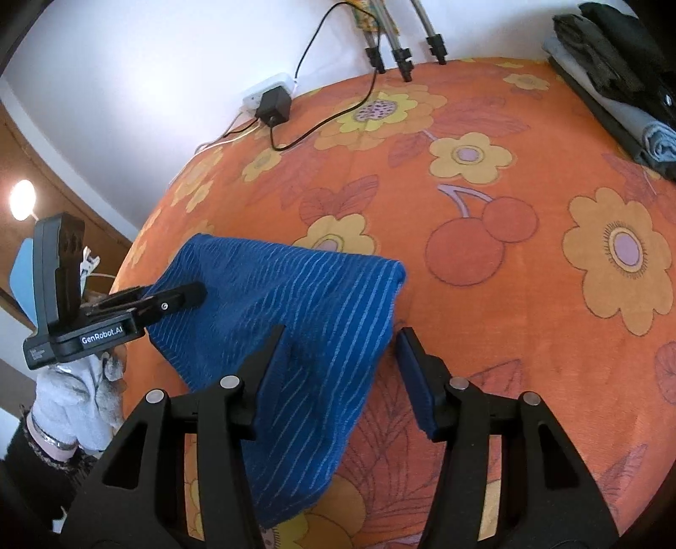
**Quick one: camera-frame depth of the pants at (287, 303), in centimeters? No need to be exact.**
Approx. 13 cm.

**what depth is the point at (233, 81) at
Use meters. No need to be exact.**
Approx. 0.42 m.

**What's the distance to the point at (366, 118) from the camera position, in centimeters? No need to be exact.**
Approx. 26 cm.

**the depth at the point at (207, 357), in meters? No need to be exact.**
Approx. 0.14 m.

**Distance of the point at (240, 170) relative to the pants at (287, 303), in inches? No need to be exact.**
Approx. 11 in.

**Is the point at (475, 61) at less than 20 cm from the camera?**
No.

